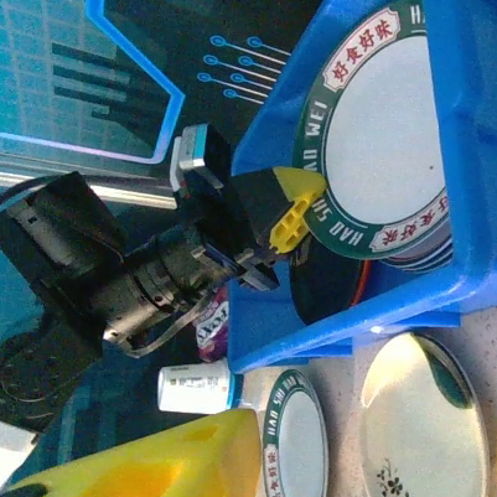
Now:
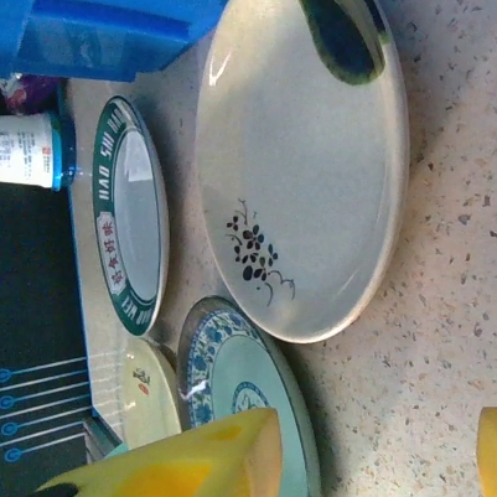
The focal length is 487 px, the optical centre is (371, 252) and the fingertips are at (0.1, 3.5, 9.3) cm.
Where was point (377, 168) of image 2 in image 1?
[474, 459]
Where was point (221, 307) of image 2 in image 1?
out of view
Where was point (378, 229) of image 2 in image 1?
out of view
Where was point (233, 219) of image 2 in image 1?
[381, 472]
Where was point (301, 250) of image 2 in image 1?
out of view
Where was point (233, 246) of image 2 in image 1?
[381, 491]
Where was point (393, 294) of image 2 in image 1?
out of view
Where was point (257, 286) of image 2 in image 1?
out of view
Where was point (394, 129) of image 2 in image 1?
[480, 438]
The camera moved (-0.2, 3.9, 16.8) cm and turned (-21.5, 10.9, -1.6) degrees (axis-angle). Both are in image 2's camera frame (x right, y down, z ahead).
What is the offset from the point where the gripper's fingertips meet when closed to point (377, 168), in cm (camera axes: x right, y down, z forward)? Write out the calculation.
Match in image 1: (474, 459)
Lens distortion: small
With the camera's turn undone = (474, 459) rotated by (21.5, -10.9, 1.6) degrees = (372, 264)
Shift in y = 264 − 168 = 96 px
Pixels from centre = 264 − 252 = 12 px
Depth = (focal length × move down − pixels from centre × move ahead) ÷ shift = (487 × 3.9 − 12 × 16.8) ÷ 96 = (1899.3 − 201.6) ÷ 96 = 1697.7 ÷ 96 = 17.7 cm
Right of the camera = (x − centre x) × depth ÷ focal length = (377 − 371) × 17.7 ÷ 487 = 0.2 cm
Down from the camera = (y − centre y) × depth ÷ focal length = (168 − 252) × 17.7 ÷ 487 = -3.1 cm
From the fingertips = (right, down, depth) − fingertips = (0.2, -3.1, 17.7) − (0.1, 3.5, 9.3) = (0.1, -6.6, 8.4) cm
Would closing now pinch that exact spot? no
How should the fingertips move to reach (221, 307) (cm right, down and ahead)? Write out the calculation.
Match in image 1: out of view, so can't triangulate
Depth by eye ≈ 25.9 cm
Right of the camera = (x − centre x) × depth ÷ focal length = (221 − 371) × 25.9 ÷ 487 = -8.0 cm
Down from the camera = (y − centre y) × depth ÷ focal length = (307 − 252) × 25.9 ÷ 487 = 2.9 cm
From the fingertips = (right, down, depth) − fingertips = (-8.0, 2.9, 25.9) − (0.1, 3.5, 9.3) = (-8.1, -0.6, 16.6) cm
Would closing now pinch that exact spot? no
